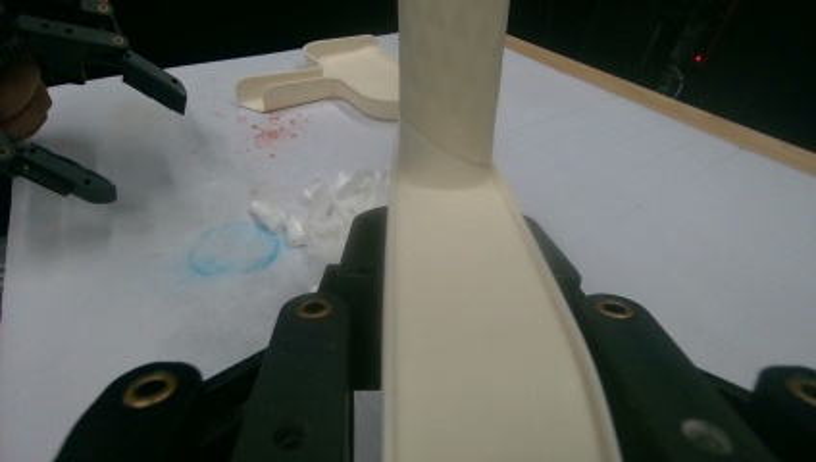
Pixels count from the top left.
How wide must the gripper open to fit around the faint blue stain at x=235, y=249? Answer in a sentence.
To fit around the faint blue stain at x=235, y=249, the fingers should spread 0.050 m.
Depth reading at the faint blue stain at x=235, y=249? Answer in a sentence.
From the lens, the faint blue stain at x=235, y=249 is about 0.232 m away.
